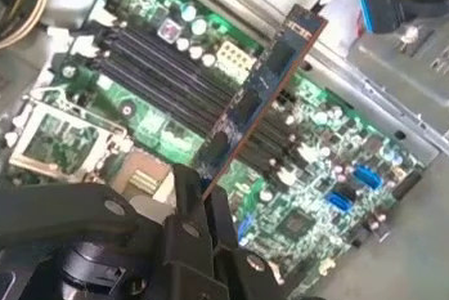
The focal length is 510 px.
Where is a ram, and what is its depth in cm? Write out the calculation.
Position in the image: (259, 86)
Edges: (202, 175), (312, 13)
Apparent size = √((312 - 202)² + (175 - 13)²) = 196 px
Real size ≈ 5.5 cm
Distance = focal length × real size / apparent size = 510 × 5.5 / 196 = 14.3 cm
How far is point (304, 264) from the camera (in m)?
0.39
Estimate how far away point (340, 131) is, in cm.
33.8
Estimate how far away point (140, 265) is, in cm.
11.4
